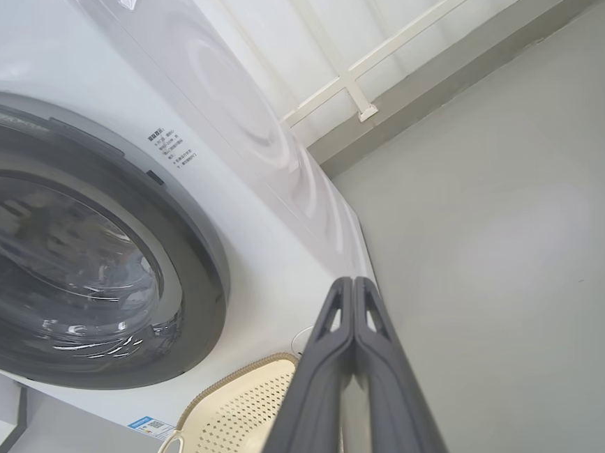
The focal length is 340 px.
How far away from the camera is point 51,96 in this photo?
398 millimetres

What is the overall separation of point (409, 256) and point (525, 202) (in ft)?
0.879

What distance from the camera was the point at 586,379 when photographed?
389mm

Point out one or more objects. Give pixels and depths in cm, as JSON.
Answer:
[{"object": "small dark notch", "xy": [156, 177], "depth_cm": 42.4}]

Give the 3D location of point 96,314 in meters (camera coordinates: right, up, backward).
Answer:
(-0.371, -0.160, -0.639)

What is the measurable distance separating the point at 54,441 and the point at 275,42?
5.457ft

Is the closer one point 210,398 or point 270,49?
point 210,398

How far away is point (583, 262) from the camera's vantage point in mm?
502

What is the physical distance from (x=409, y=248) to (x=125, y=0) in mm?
662

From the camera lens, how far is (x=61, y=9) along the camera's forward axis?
0.355 metres

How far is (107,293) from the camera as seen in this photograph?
64.1 centimetres

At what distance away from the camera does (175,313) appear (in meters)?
0.522

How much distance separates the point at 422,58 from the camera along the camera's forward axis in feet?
4.482

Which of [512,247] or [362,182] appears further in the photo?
[362,182]

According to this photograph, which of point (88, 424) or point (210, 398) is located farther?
point (88, 424)

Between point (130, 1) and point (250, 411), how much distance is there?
0.695 m

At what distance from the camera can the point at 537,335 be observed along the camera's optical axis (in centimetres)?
47.0

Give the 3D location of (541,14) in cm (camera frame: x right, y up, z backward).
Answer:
(76.6, 69.0, -106.0)
